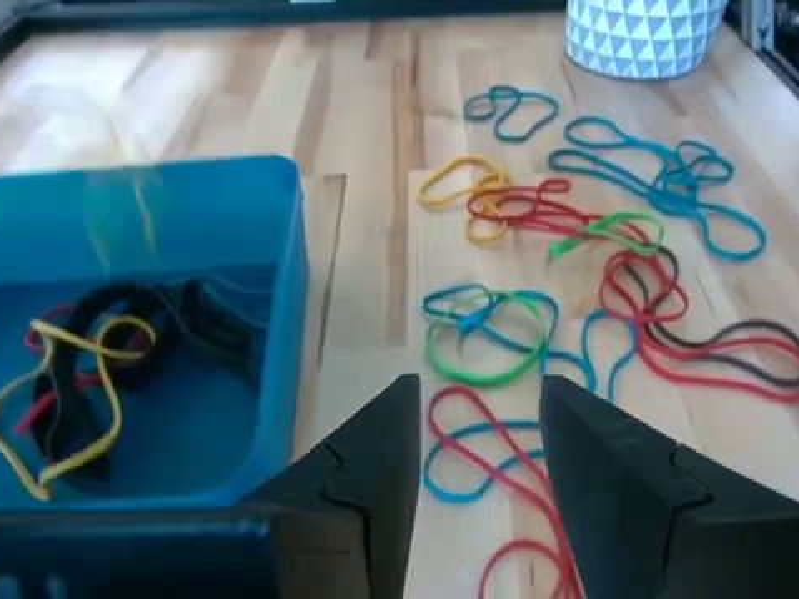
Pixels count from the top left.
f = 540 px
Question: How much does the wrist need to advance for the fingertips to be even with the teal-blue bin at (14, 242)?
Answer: I'd say 7.7 in.

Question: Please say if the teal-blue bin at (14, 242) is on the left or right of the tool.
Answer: Going by the photo, left.

